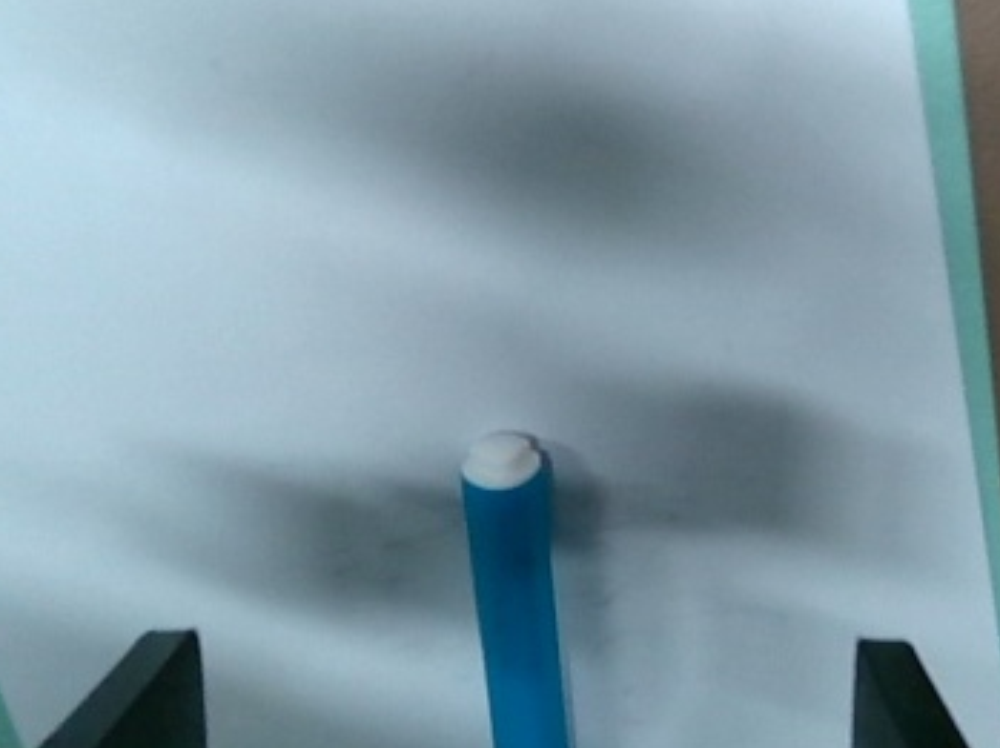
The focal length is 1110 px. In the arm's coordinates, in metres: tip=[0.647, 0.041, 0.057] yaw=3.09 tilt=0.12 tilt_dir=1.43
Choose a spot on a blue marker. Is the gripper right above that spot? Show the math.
Blue marker: pixel (517, 689)
Where the gripper would land: (555, 508)
Gap right in the picture: about -0.009 m
Gap up in the picture: about -0.037 m
Picture right, in the arm's axes = (cos(yaw), sin(yaw)) = (cos(3.09), sin(3.09)) = (-0.999, 0.052)
Picture up, in the arm's axes = (-sin(yaw), cos(yaw)) = (-0.052, -0.999)
Move = gap right * picture right + gap up * picture up = -0.009 * (-0.999, 0.052) + (-0.037) * (-0.052, -0.999) = (0.011, 0.036) m
New position = tip + move = (0.647, 0.041) + (0.011, 0.036) = (0.658, 0.077) m
Length of the move = sqrt(0.011^2 + 0.036^2) = 0.038 m
Lined up (within 0.02 m)? 0.038 >= 0.02, so no
